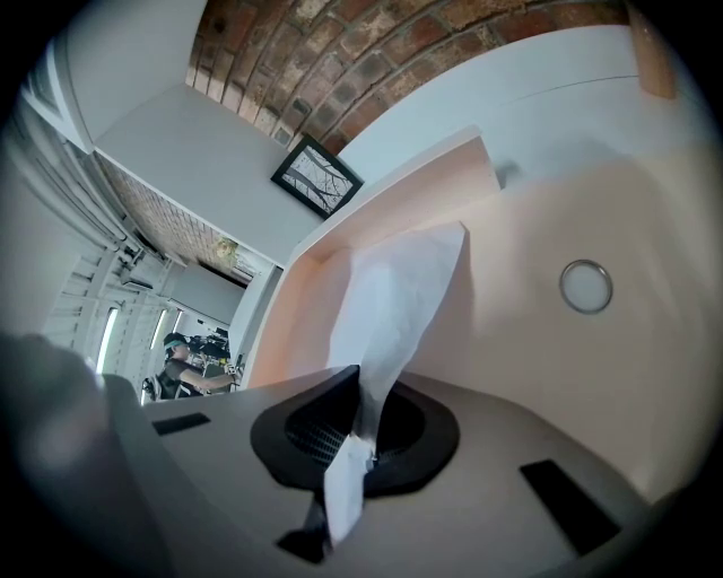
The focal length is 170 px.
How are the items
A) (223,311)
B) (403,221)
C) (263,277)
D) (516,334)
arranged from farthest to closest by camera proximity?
(223,311)
(263,277)
(403,221)
(516,334)

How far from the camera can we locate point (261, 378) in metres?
0.119

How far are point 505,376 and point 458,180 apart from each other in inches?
4.73

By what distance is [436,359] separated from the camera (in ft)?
0.297

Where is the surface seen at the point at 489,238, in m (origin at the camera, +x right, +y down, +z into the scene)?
(0.086, -0.030, 0.097)

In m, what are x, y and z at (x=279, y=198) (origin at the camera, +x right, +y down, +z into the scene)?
(-0.159, -0.166, 0.294)

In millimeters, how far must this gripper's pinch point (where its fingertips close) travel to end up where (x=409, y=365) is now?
40

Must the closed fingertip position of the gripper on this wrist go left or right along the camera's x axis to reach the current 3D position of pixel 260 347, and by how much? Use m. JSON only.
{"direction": "left", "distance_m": 0.076}

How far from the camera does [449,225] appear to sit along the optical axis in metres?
0.123

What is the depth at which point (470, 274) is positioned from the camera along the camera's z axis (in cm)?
9.8

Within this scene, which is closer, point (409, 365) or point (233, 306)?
point (409, 365)

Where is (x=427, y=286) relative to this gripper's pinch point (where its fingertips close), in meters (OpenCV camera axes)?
(0.055, -0.051, 0.012)

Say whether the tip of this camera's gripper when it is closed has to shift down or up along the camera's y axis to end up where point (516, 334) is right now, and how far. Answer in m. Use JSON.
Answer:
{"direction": "up", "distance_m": 0.027}

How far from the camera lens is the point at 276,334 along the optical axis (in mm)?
136

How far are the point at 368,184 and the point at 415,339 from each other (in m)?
0.342

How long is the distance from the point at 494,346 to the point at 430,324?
4.3 cm

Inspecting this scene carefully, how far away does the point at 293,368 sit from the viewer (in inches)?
5.53

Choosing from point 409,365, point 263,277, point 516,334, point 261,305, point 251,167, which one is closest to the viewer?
point 516,334

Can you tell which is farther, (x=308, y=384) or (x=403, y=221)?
(x=403, y=221)

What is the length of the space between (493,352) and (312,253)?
16.1cm

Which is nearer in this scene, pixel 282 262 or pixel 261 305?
pixel 282 262

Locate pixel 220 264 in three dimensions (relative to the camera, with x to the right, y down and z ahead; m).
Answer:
(-1.507, -0.199, 1.530)

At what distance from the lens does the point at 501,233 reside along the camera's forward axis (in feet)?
0.303

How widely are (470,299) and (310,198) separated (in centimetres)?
34.0

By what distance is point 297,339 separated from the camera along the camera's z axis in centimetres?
14.6

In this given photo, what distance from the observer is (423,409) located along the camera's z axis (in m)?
0.062
